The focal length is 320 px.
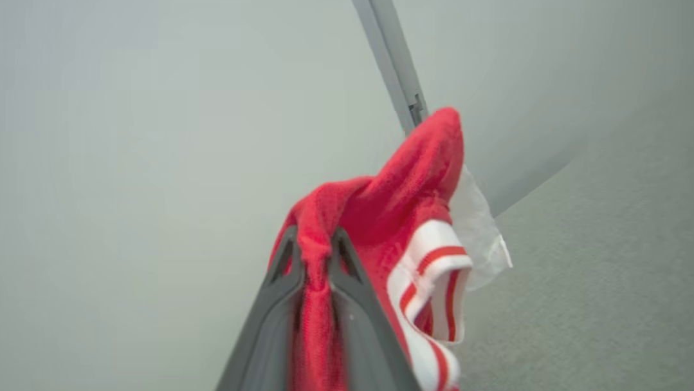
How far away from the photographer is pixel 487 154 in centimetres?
79.6

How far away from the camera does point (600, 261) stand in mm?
367

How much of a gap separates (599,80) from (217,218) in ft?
2.951

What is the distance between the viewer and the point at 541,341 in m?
0.324

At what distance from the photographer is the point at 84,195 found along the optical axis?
44.2cm

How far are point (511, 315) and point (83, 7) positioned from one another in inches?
25.71

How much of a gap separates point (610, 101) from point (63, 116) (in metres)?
1.083

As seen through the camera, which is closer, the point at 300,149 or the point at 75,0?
the point at 75,0

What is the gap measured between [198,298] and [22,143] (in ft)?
1.177

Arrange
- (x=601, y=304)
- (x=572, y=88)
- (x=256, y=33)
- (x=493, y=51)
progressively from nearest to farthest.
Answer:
(x=601, y=304)
(x=256, y=33)
(x=493, y=51)
(x=572, y=88)

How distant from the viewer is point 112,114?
436 millimetres

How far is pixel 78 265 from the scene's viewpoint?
46.0 centimetres

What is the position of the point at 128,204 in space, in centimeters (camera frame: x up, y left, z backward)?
(-1.4, 34.7, -47.3)

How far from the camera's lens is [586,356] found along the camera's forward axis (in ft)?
0.972

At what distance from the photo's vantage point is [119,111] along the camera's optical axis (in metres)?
0.439

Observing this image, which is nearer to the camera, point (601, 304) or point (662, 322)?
point (662, 322)

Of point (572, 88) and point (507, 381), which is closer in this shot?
point (507, 381)

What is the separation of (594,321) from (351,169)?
0.436m

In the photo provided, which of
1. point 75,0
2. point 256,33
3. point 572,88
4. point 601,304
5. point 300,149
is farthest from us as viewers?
point 572,88

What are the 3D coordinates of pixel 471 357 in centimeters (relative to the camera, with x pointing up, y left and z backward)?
(-17.4, -13.4, -34.1)

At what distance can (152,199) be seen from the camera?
0.487 meters

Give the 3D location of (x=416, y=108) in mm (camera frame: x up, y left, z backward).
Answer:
(177, -140, -672)

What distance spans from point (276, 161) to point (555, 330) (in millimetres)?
460
